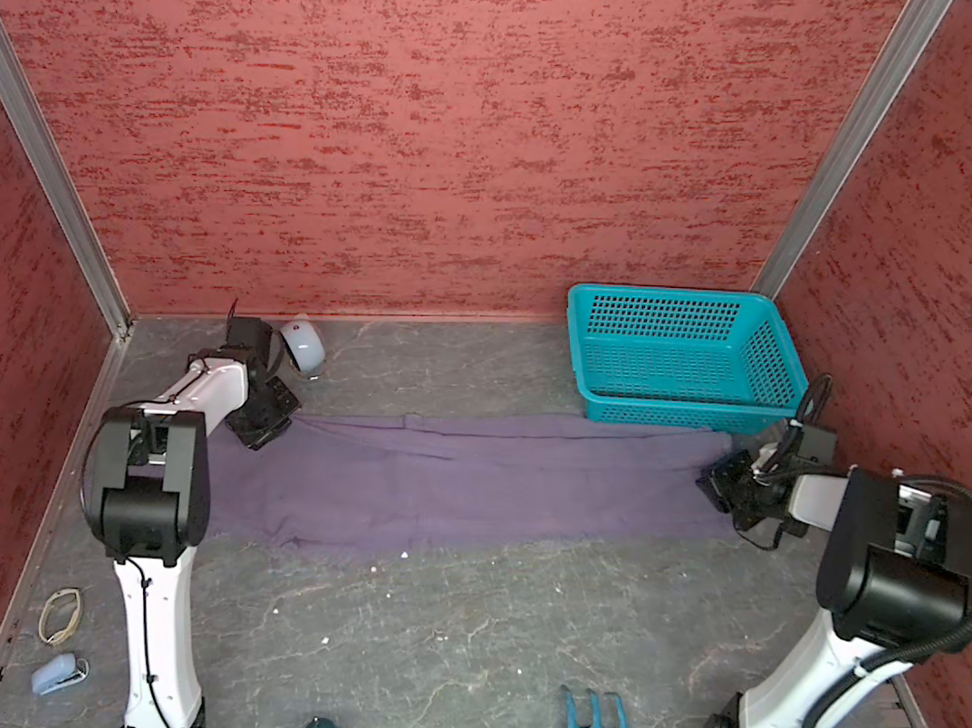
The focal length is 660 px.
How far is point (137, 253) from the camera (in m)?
1.16
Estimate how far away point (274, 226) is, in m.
1.11
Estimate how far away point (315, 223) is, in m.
1.09
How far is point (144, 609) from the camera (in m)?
0.62
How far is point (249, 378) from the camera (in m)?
0.81
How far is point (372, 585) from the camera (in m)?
0.91
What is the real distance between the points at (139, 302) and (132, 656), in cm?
79.0
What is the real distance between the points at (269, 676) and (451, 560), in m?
0.29
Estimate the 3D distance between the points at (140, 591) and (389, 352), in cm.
67.5
